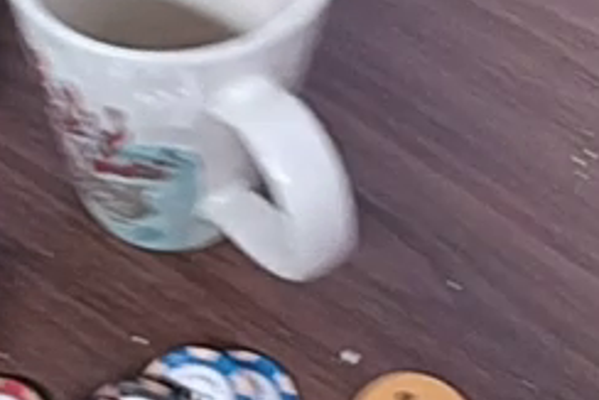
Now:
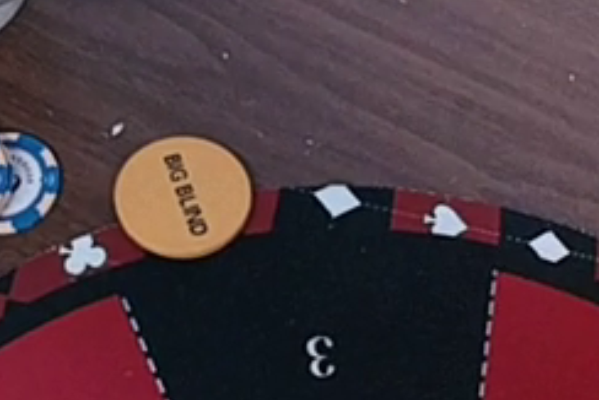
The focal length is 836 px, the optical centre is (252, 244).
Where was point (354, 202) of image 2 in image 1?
out of view
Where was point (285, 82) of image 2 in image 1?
[507, 318]
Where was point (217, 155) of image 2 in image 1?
[446, 396]
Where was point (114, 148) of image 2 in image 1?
[346, 377]
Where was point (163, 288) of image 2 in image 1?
out of view
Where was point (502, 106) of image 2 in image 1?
out of view
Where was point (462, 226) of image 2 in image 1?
out of view
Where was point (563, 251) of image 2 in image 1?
out of view
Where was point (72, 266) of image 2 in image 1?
out of view
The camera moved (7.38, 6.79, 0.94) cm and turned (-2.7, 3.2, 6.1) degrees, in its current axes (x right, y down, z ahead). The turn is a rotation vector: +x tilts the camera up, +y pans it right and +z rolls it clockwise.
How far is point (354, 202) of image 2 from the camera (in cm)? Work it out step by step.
Same point in image 1: out of view, so can't triangulate
Estimated depth ≈ 30.3 cm
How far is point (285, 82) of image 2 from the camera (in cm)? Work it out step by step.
Same point in image 1: (507, 318)
Lens distortion: too large to triangulate
Estimated depth ≈ 32.3 cm
